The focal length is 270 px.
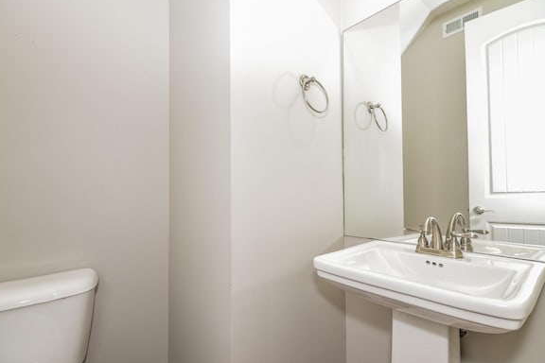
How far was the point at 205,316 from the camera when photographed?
108cm

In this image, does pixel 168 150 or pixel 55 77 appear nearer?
pixel 55 77

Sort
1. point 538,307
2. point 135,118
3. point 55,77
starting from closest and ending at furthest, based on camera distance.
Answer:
point 538,307 → point 55,77 → point 135,118

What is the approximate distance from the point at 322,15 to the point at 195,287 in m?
1.41

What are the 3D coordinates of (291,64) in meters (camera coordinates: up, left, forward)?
(0.50, -0.08, 1.15)

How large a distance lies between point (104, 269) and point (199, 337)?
54cm

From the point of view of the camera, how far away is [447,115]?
43.7 inches

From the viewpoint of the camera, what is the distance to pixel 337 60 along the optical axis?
138cm

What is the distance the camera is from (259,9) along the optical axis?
1.04 meters

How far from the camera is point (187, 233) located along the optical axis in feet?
4.06

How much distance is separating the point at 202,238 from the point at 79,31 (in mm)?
1084

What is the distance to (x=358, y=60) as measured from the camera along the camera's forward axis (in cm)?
137

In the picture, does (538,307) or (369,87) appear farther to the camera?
(369,87)

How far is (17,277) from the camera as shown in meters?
1.02

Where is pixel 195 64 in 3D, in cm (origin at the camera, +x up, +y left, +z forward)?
(53, 35, 119)

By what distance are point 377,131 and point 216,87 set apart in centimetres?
79

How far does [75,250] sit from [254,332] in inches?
33.6

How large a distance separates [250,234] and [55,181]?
87 cm

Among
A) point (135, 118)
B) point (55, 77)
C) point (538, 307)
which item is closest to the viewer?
point (538, 307)

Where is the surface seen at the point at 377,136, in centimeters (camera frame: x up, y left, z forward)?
(22, -51, 132)

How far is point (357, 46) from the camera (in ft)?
4.50

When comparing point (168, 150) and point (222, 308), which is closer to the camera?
point (222, 308)

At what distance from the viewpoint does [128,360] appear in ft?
4.20
